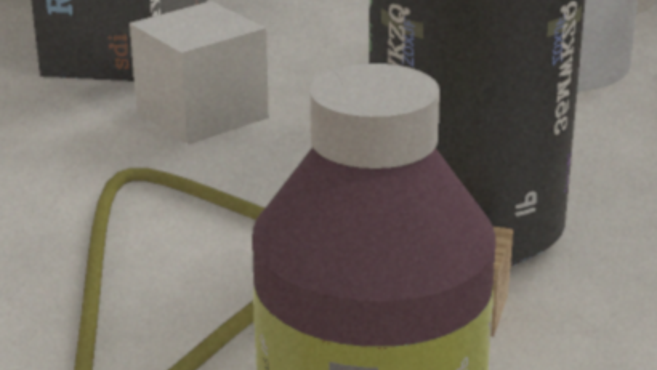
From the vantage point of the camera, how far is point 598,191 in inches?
20.63

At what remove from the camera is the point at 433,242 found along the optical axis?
11.74 inches

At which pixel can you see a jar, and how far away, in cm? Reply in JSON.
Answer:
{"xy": [489, 7], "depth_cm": 41.7}

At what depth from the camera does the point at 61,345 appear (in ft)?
1.409

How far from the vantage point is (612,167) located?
1.778ft

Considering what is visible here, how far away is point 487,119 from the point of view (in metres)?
0.436

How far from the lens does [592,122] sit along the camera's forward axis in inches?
22.82

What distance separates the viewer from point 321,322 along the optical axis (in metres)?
0.300

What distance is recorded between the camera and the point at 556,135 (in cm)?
45.2

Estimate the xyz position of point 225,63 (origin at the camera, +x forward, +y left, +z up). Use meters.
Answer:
(0.557, 0.045, 0.053)
